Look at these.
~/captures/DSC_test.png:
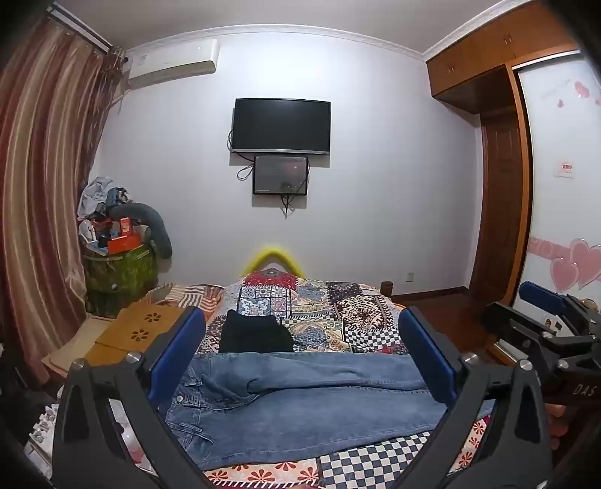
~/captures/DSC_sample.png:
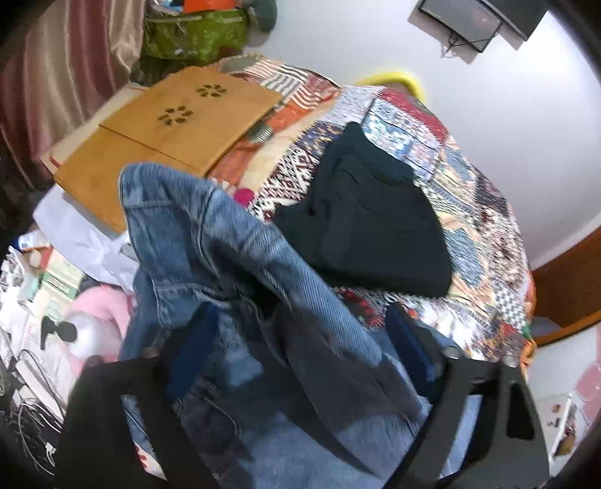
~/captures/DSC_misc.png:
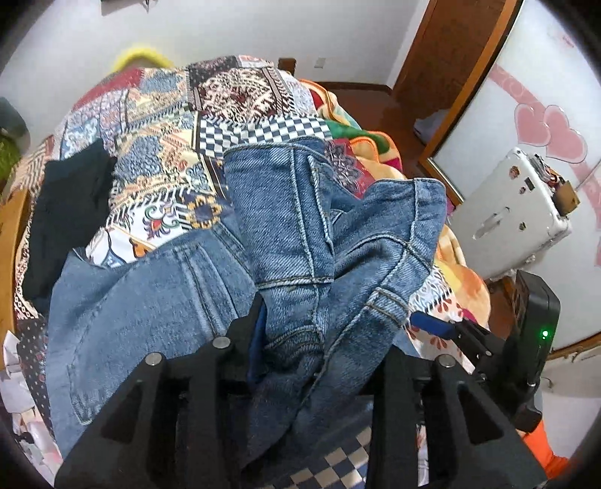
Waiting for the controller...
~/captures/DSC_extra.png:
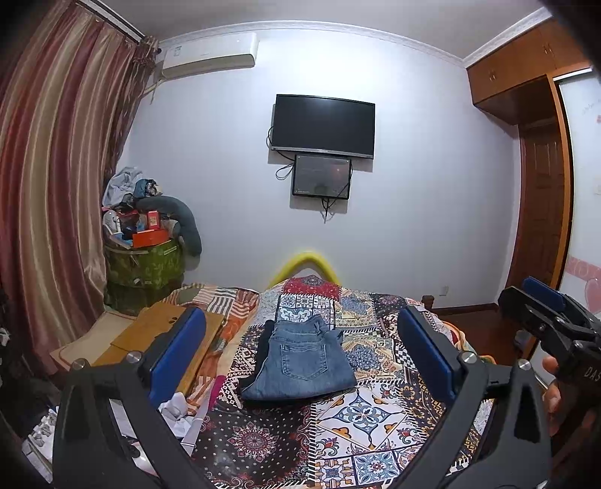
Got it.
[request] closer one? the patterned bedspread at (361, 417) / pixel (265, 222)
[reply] patterned bedspread at (361, 417)
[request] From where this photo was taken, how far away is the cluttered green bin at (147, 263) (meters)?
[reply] 1.26
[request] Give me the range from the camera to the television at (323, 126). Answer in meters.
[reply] 1.48
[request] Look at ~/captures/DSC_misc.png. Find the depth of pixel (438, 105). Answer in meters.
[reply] 1.45
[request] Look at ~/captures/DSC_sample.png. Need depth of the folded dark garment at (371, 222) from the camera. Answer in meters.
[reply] 0.32
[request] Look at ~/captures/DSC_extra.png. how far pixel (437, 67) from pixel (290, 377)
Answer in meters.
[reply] 2.49
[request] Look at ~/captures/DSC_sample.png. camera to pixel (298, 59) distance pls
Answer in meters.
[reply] 1.09
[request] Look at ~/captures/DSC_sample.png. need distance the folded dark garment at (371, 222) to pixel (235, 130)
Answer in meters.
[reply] 0.33
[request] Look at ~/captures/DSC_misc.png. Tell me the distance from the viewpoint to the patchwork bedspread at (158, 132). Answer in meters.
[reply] 0.31
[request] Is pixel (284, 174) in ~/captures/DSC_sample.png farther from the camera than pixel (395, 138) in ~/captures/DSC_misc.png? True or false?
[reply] False.
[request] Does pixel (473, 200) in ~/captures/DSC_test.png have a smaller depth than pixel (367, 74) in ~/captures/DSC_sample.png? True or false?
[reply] False.
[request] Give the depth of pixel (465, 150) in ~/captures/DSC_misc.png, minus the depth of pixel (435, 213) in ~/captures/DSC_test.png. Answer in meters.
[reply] -0.95
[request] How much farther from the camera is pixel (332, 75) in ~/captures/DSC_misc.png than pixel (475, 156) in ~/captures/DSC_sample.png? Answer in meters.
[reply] 0.41
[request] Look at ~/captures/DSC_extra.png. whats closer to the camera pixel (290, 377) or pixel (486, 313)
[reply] pixel (290, 377)
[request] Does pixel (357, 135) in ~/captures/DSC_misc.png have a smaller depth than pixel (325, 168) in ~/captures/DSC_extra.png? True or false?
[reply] True.
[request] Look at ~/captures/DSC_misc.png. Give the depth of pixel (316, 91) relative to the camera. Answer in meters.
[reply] 0.44
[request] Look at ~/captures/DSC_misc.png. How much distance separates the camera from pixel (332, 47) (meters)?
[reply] 1.29
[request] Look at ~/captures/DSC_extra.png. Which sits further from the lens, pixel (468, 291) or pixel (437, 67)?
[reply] pixel (468, 291)
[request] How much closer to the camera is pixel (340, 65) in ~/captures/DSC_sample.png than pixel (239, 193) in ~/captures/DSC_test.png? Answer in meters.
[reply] 0.63
